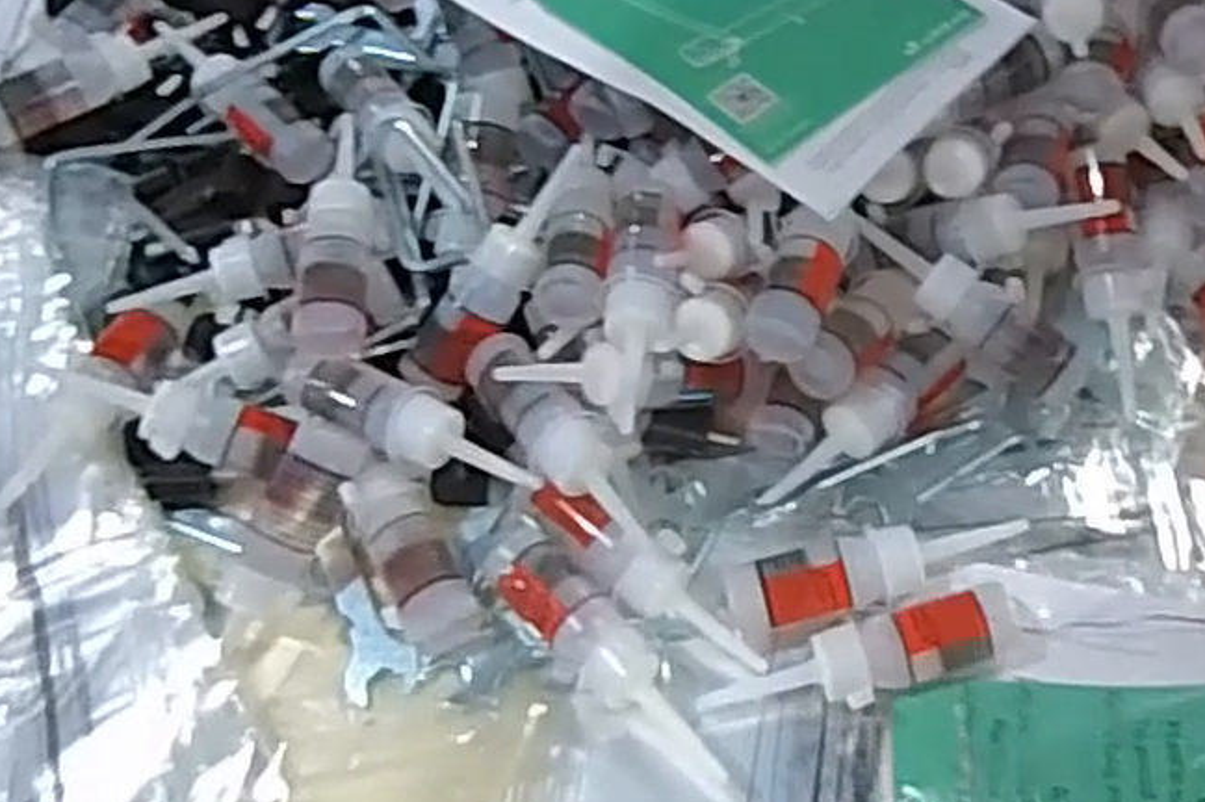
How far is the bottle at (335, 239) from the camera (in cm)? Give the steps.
Edge pixels: (342, 119), (334, 357)
True size ≈ 9.3 cm
Size in pixels = √((342 − 334)² + (357 − 119)²) = 238 px
Focal length ≈ 1270 px
Distance from the camera = focal length × true size ÷ size in pixels = 1270 × 9.3 ÷ 238 = 49.6 cm
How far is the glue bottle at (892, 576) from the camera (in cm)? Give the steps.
Edge pixels: (737, 627), (1023, 521)
True size ≈ 10.9 cm
Size in pixels = √((1023 − 737)² + (627 − 521)²) = 305 px
Distance from the camera = focal length × true size ÷ size in pixels = 1270 × 10.9 ÷ 305 = 45.4 cm
